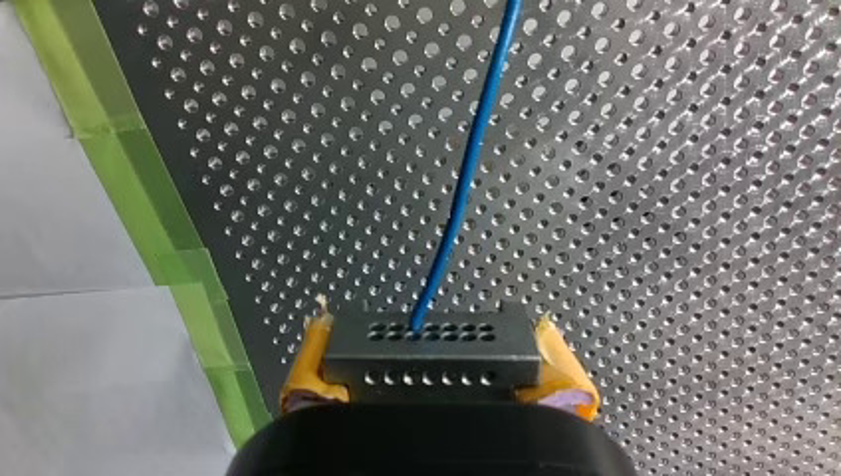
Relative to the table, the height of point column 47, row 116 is 0.0 cm.
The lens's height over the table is 38.0 cm.
